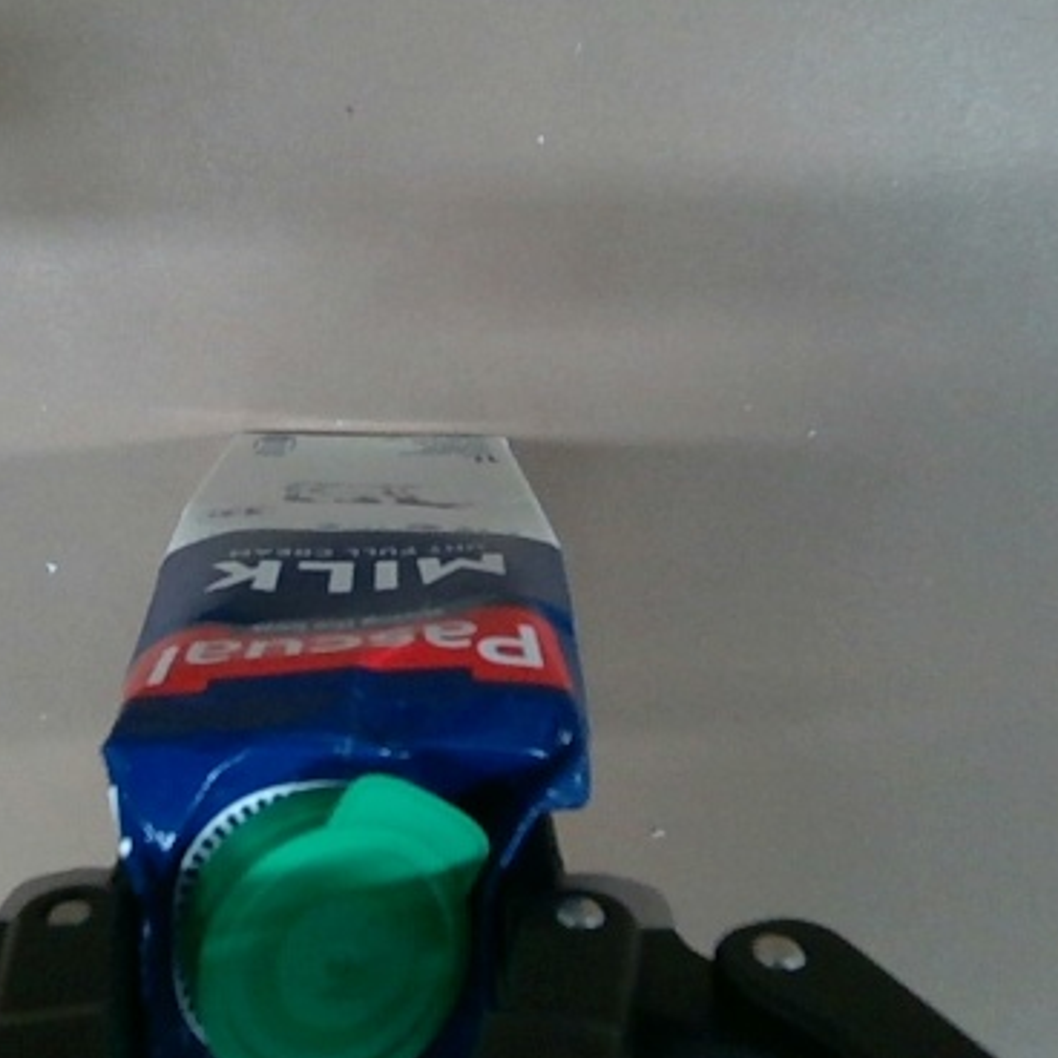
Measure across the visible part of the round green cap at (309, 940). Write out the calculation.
Physical span ≈ 3.1 cm
Opposite edges: (173, 940), (470, 940)
Span in the image = 470 - 173 = 297 px
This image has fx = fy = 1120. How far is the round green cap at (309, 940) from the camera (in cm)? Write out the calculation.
Distance = focal length * physical span / span in the image = 1120 * 3.1 / 297 = 11.7 cm
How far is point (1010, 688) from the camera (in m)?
0.325
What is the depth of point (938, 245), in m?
0.295
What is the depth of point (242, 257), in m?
0.290
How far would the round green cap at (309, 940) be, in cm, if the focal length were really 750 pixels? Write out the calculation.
Distance = focal length * physical span / span in the image = 750 * 3.1 / 297 = 7.8 cm
